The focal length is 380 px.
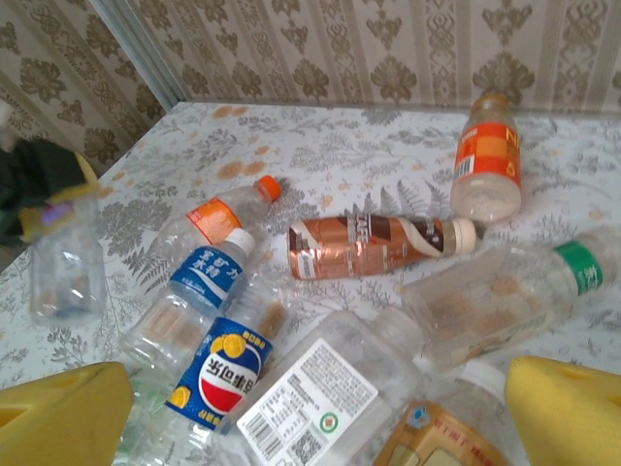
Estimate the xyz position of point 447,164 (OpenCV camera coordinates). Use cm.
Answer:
(15.1, -7.6, 42.4)

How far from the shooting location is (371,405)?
0.796 ft

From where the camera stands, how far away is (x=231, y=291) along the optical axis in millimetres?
364

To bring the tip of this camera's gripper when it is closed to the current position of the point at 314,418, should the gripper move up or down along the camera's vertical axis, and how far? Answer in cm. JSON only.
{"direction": "down", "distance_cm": 8.7}

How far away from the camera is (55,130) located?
2.137ft

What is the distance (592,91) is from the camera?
411 mm

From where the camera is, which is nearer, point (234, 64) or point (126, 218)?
point (126, 218)

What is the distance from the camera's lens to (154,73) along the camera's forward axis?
754 mm

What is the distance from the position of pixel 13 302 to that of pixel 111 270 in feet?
0.523

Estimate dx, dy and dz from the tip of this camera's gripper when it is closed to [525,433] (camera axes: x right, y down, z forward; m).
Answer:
(0.048, 0.011, -0.006)

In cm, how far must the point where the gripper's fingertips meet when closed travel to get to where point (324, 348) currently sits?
19.0

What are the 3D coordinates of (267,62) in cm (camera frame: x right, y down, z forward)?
(-7.6, -27.9, 62.0)

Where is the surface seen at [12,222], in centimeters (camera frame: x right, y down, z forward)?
(-26.4, -0.9, 32.8)

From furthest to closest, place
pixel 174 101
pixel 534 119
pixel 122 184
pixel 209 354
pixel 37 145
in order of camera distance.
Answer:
pixel 174 101, pixel 122 184, pixel 534 119, pixel 37 145, pixel 209 354

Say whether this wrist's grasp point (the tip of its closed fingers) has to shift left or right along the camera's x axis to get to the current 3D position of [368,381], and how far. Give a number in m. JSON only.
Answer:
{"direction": "right", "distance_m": 0.036}

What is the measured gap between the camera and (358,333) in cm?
27.8

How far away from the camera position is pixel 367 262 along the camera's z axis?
32.8 cm

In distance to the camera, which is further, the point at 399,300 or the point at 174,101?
the point at 174,101

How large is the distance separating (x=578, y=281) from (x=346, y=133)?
33.9 centimetres

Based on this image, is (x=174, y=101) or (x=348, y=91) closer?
(x=348, y=91)

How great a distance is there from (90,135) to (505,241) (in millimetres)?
715

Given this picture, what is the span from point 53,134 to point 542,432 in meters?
0.787

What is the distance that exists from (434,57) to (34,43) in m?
0.619

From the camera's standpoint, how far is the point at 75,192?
13.59 inches

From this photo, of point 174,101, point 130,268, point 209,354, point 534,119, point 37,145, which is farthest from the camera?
point 174,101

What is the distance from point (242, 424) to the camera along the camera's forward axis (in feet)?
0.849

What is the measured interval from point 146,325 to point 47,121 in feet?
1.570
